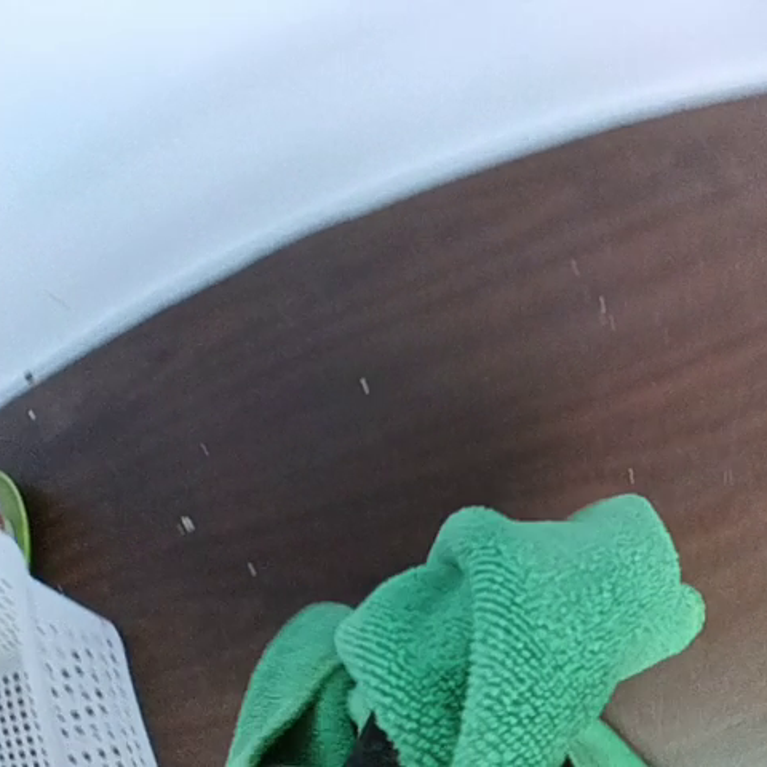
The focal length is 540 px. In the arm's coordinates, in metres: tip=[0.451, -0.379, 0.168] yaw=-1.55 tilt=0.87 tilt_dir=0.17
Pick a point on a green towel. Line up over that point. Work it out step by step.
Green towel: at (488, 655)
Spot straight below the gripper: (516, 650)
Error right in the image: about 0.008 m, ignoring height (the point only appears left of the landing spot because of the viewpoint)
Error up in the image: about 0.006 m
Image right, in the arm's axes = (cos(yaw), sin(yaw)) = (cos(-1.55), sin(-1.55)) = (0.021, -1.000)
Image up, in the arm's axes = (-sin(yaw), cos(yaw)) = (1.000, 0.021)
Move = error right * image right + error up * image up = 0.008 * (0.021, -1.000) + 0.006 * (1.000, 0.021) = (0.006, -0.008) m
Target = tip + move = (0.451, -0.379) + (0.006, -0.008) = (0.457, -0.387) m
Length of the move = sqrt(0.006^2 + (-0.008)^2) = 0.010 m
Lined up before the move (within 0.02 m)? 0.010 < 0.02, so yes
